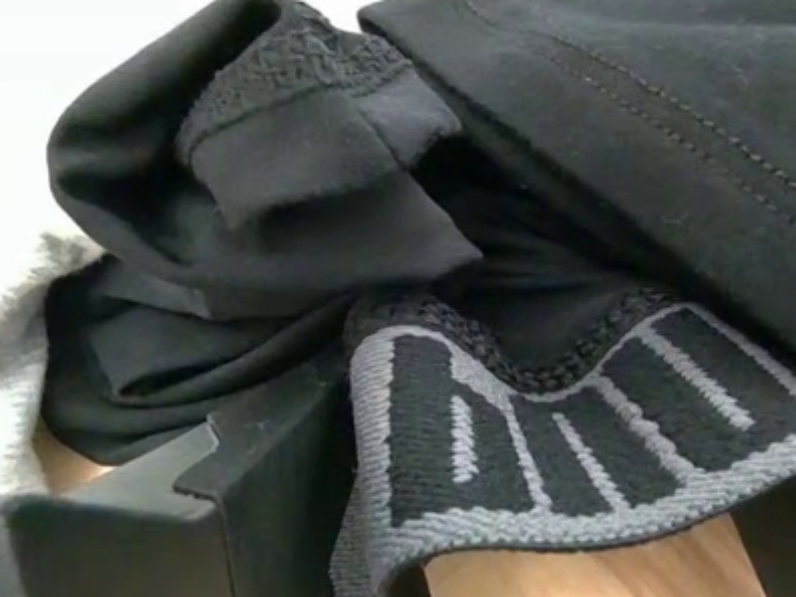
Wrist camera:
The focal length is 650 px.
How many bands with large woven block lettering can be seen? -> Just one.
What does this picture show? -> It shows a close-up of bunched-up black fabric with stitched seams and a grey-and-black lettered band, beside smooth dark angular parts and a light fuzzy edge on the left.
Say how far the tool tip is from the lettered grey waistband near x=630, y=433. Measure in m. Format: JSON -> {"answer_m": 0.037}
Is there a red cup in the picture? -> No, there is no red cup in the picture.
